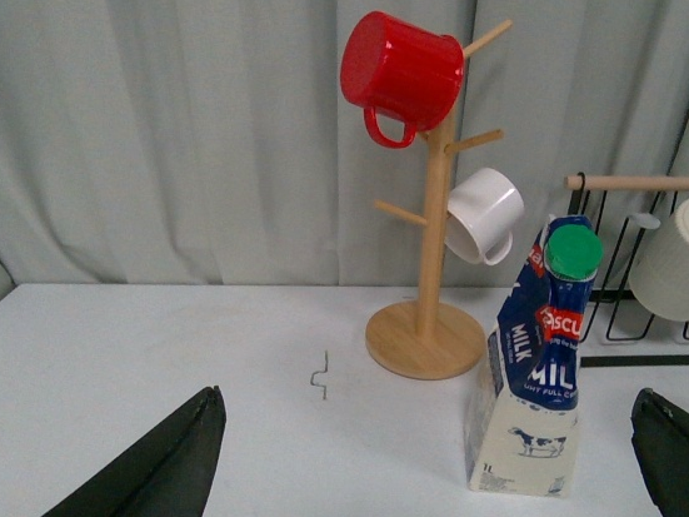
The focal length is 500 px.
**With the camera held level facing north, which way from centre lies the green cap at pixel 572,247, west or east?**
East.

**Assuming x increases rightward, does the cup have a smaller x-coordinate than the image's centre pixel?**
No.

**Nudging the cup sideways with fingers on its left side in the camera's view: away from the gripper or toward the gripper?**
Away from the gripper.

